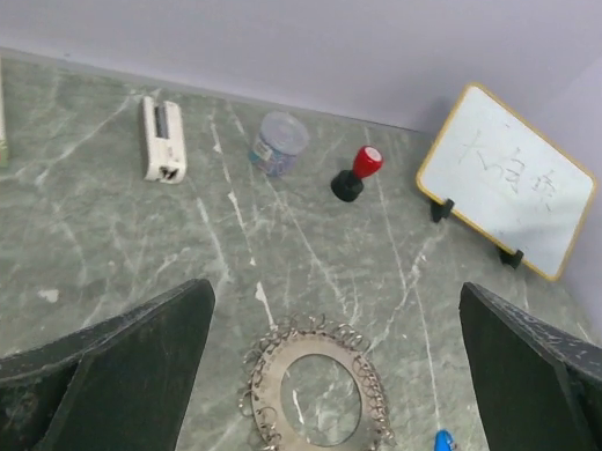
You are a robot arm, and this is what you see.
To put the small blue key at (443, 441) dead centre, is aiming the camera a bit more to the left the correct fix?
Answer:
no
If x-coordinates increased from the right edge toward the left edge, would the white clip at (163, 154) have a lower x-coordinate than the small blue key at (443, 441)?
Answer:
no
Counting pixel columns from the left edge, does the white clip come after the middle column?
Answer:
no
